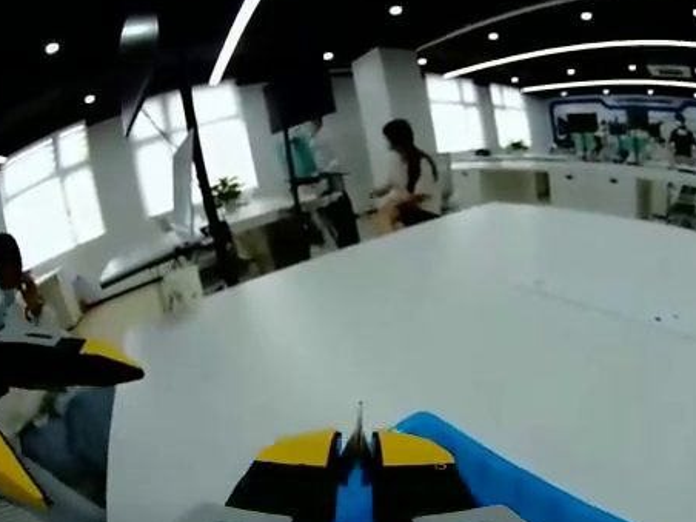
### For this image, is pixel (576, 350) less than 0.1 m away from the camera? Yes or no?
No.

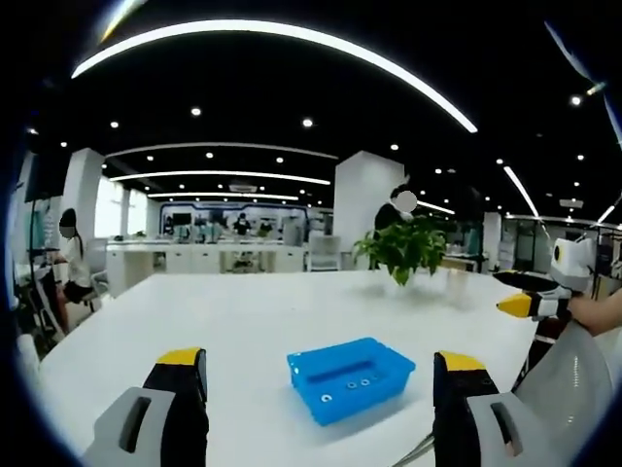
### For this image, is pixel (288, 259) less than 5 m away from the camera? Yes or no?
Yes.

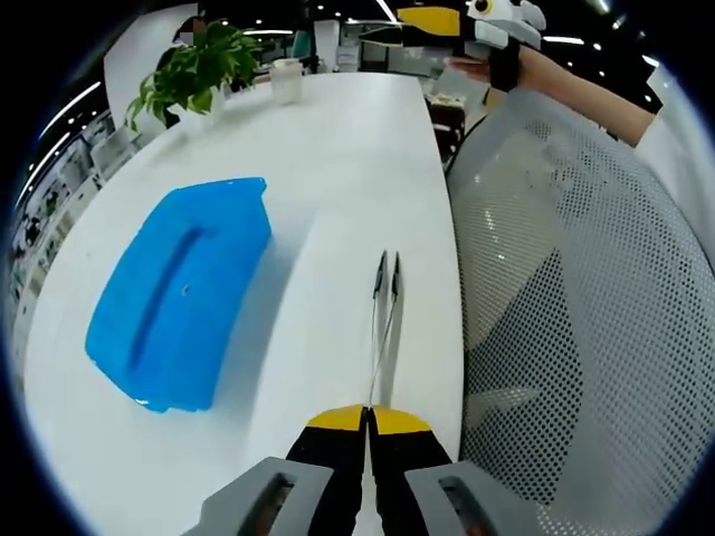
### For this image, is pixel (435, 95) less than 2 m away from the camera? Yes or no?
Yes.

